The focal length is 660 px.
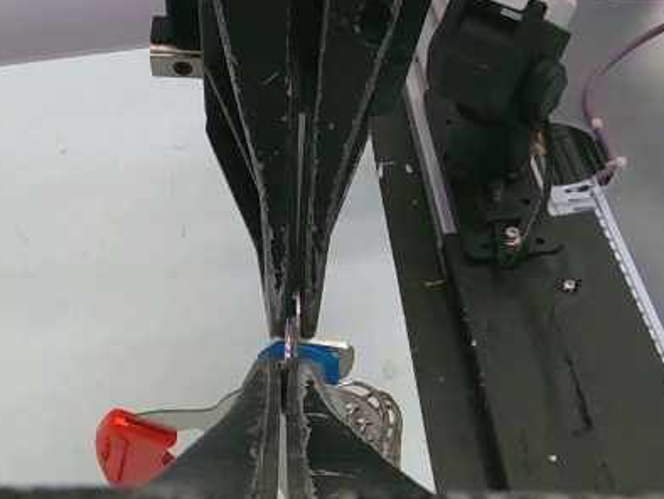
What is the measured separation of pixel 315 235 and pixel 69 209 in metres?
0.453

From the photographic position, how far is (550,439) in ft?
1.330

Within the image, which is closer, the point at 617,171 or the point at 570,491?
the point at 570,491

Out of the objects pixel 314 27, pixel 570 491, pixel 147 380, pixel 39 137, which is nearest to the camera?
pixel 314 27

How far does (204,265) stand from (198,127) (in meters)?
0.168

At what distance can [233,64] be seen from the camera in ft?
0.502

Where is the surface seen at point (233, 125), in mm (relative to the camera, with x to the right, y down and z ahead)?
(-25, -31, 166)

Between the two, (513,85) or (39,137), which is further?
(39,137)

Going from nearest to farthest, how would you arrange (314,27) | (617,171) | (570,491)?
1. (314,27)
2. (570,491)
3. (617,171)

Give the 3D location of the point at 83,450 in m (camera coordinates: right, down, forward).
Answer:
(-0.164, 0.132, 0.415)

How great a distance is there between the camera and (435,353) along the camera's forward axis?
46.2cm

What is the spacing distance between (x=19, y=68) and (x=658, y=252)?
64.2 centimetres

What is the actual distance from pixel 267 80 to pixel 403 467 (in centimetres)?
30.8

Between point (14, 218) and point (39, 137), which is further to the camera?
point (39, 137)

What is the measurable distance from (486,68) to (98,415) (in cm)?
34.7

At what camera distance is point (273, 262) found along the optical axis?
0.167 m

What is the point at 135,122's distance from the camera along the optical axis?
2.068 ft

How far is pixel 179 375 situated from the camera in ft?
1.475

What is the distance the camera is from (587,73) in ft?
2.084

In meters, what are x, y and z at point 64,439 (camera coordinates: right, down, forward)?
(-0.178, 0.126, 0.421)

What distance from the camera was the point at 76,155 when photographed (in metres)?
0.604

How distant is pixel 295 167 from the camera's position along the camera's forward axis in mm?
159
